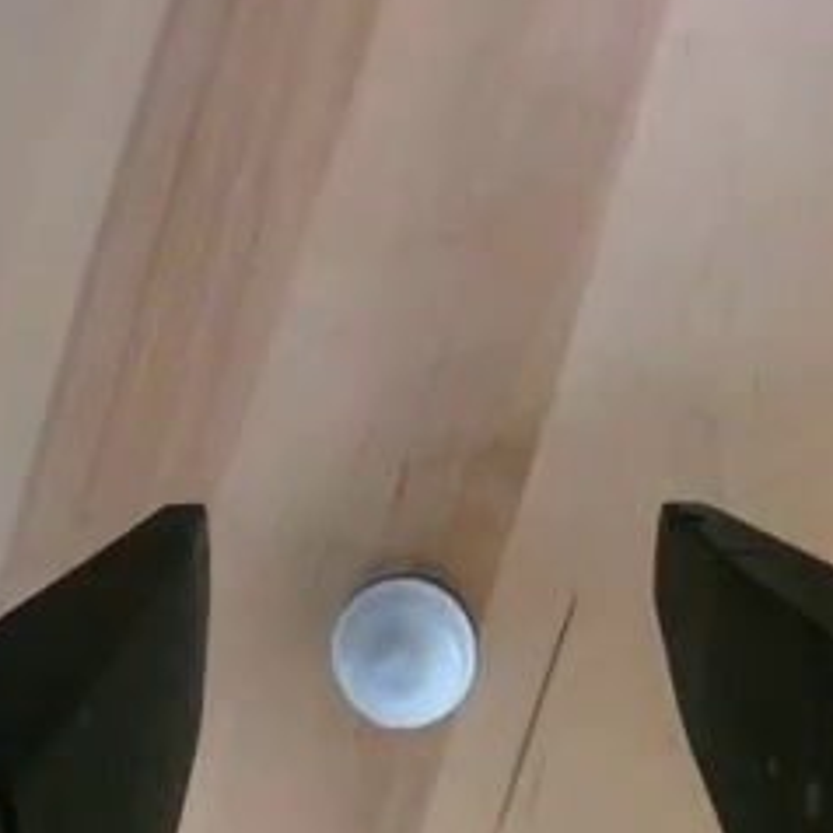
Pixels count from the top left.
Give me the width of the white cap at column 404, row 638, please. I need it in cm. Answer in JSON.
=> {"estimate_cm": 1.7}
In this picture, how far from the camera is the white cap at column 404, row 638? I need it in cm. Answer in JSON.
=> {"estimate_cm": 13.4}
